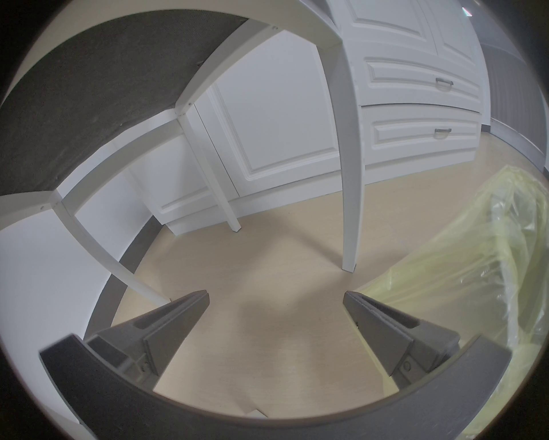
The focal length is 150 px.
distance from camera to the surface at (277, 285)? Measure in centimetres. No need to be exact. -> 31
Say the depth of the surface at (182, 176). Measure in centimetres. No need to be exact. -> 42
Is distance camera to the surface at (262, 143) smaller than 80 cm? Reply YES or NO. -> YES.
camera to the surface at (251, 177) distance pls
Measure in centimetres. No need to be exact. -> 45
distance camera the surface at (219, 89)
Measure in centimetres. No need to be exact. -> 28
